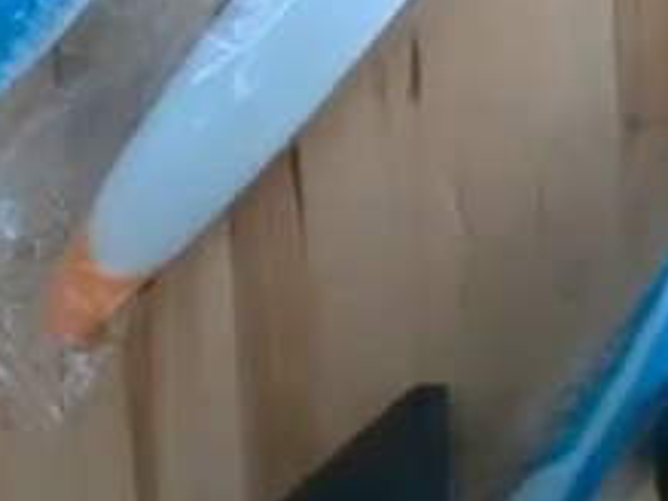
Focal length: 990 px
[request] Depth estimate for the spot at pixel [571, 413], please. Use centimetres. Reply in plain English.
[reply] The distance from the camera to the spot at pixel [571, 413] is 10.2 cm.
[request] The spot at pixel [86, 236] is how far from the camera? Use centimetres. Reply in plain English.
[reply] From where the picture was taken, the spot at pixel [86, 236] is about 10.5 cm away.
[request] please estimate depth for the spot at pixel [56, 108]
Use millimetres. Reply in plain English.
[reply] The spot at pixel [56, 108] lies at roughly 108 mm from the camera.
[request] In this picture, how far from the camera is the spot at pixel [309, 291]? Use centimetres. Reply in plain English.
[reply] The spot at pixel [309, 291] lies at roughly 10.6 cm from the camera.
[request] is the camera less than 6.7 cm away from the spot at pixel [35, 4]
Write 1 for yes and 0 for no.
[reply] 0
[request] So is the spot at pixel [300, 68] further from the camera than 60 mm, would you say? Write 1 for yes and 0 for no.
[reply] 1
